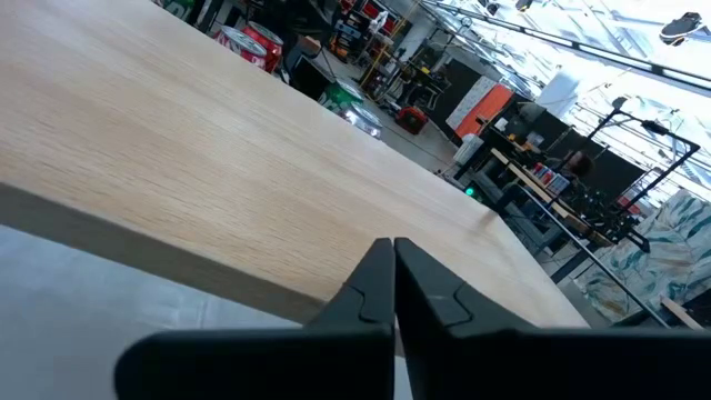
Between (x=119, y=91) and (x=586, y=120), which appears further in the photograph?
(x=586, y=120)

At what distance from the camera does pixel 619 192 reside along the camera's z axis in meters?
3.413

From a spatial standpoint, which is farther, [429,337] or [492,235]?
[492,235]

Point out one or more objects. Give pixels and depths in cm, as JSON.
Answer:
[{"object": "board", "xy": [199, 145], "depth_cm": 12.6}]

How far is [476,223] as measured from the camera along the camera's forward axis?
0.265 meters

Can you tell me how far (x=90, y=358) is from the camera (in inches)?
7.33

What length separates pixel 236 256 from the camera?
94mm

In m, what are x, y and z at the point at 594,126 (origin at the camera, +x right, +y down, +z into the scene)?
(2.664, -0.799, 3.963)

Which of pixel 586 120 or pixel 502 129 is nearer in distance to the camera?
pixel 586 120

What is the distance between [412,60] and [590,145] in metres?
2.197

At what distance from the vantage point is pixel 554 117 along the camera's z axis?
424.1 cm

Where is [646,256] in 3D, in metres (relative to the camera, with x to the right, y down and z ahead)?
(2.842, 0.564, 3.482)

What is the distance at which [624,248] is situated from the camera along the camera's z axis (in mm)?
3582

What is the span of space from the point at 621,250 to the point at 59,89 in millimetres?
4512

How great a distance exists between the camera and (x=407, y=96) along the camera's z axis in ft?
14.486

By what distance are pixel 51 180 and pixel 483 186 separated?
13.785 feet

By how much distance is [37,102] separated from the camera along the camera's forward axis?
0.308 feet

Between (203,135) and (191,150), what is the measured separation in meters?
0.015
